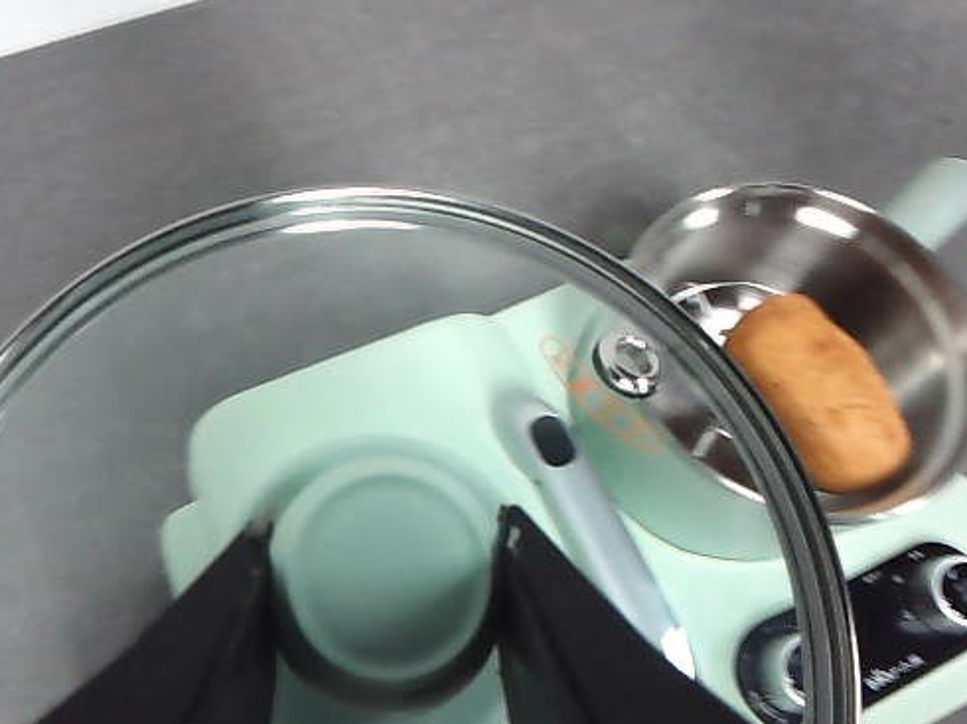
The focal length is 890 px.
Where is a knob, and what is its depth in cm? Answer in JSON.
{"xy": [952, 592], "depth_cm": 40.6}
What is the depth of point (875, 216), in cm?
41.1
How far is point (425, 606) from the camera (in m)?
0.106
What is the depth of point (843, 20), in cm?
65.2
